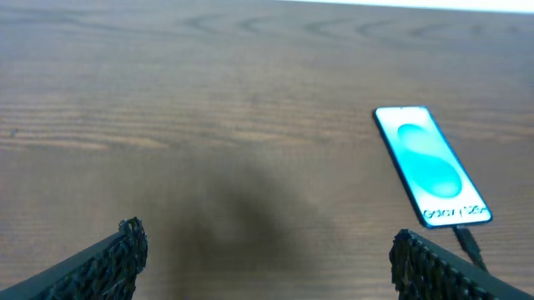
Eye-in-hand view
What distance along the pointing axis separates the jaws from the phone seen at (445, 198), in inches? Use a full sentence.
Only counting the approach direction, the phone seen at (445, 198) is forward of the fingertip plane by 6.0 in.
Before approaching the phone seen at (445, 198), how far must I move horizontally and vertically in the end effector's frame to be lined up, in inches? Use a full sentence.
The alignment correction needed for the phone seen at (445, 198) in the end effector's frame is 7.1 in right and 3.6 in down.
